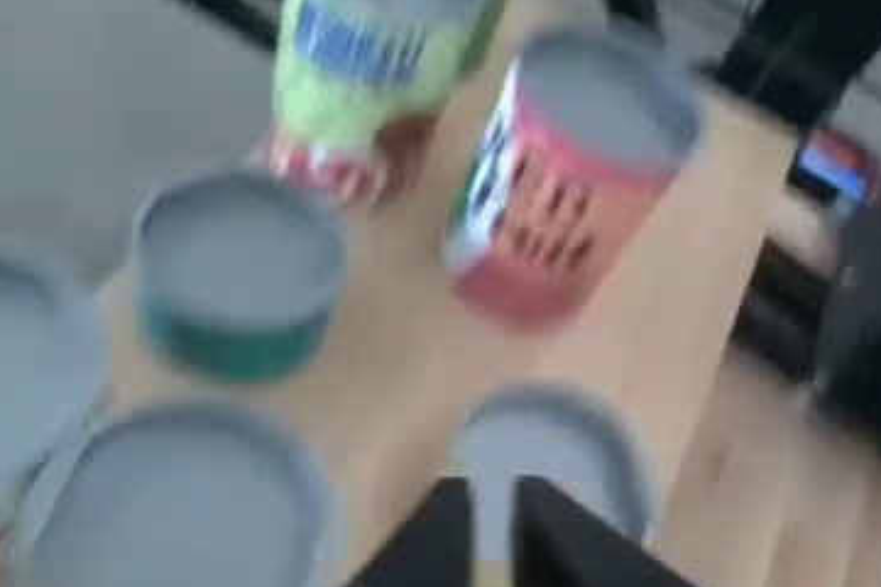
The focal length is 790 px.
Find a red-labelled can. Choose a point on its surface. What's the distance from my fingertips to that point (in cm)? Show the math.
Where the fingertips would meet: at (485, 518), depth ≈ 10.9 cm
Red-labelled can: at (566, 167), depth ≈ 23.4 cm
Forward = object depth - fingertip depth = 23.4 - 10.9 = 12.5 cm
Right of the fingertips ≈ 3.6 cm
Down from the fingertips ≈ -8.3 cm
Straight-line distance = sqrt(forward^2 + right^2 + down^2) = sqrt(12.5^2 + 3.6^2 + (-8.3)^2) = 15.4 cm
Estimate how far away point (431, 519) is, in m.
0.089
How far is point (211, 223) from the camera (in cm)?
24.2
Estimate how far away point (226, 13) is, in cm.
55.1
